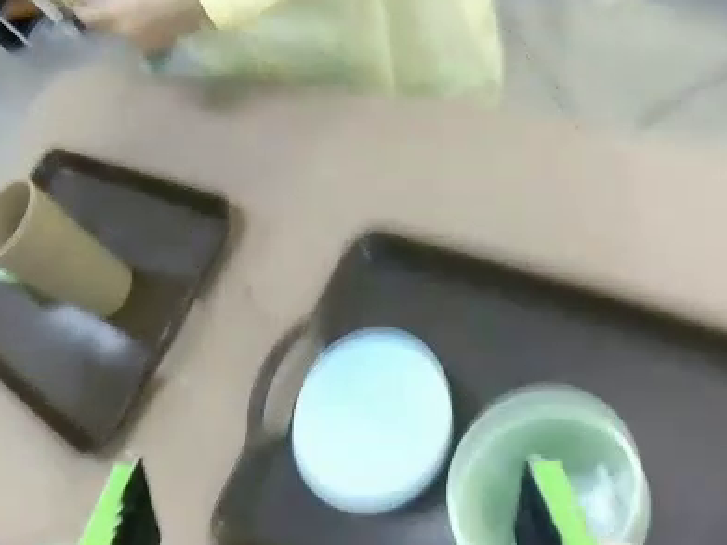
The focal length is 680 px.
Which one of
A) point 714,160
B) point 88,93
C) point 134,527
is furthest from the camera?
point 88,93

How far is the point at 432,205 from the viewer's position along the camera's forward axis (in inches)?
22.09

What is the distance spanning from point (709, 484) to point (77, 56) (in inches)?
117.61

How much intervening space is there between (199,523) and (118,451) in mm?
121

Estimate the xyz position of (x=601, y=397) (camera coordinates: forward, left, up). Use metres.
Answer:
(0.441, -0.164, -0.085)

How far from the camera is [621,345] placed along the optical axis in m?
0.450

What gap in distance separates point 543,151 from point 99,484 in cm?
49.4

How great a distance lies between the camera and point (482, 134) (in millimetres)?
571

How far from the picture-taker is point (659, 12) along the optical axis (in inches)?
63.59

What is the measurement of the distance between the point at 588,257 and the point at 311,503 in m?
0.278

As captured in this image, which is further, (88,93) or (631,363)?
(88,93)

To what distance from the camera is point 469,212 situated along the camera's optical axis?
1.785ft

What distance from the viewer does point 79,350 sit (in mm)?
655

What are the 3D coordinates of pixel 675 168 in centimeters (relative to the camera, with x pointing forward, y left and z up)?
(48.7, -24.5, 8.2)

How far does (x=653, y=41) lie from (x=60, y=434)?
1631mm

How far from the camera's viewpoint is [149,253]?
0.671 meters

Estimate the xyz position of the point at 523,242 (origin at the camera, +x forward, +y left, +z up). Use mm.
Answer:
(514, -124, 23)

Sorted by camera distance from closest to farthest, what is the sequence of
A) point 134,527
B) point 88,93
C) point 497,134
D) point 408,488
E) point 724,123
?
point 134,527, point 408,488, point 497,134, point 88,93, point 724,123

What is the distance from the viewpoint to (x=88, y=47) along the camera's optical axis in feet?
8.949

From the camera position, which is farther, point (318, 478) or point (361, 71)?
point (361, 71)

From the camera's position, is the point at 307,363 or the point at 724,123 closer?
the point at 307,363

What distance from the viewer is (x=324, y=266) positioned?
0.577 meters

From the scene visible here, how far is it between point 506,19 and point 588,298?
1.557 metres
